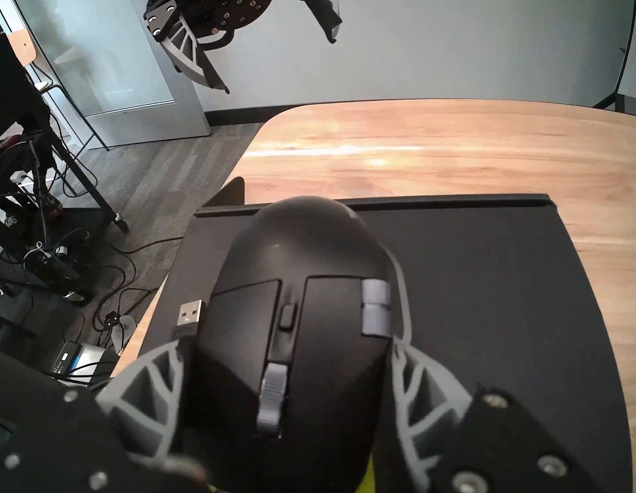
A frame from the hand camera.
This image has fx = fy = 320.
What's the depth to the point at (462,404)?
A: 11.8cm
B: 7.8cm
B: 7.8cm
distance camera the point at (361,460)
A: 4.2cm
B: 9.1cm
B: 9.1cm
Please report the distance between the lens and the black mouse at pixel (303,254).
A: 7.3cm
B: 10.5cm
B: 10.5cm
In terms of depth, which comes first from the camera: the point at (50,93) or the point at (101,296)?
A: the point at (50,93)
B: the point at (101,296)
B: the point at (101,296)
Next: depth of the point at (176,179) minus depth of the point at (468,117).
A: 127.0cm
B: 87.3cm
A: 127.0cm
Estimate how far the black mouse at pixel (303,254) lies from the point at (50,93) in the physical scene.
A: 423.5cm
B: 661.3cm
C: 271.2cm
C: 271.2cm
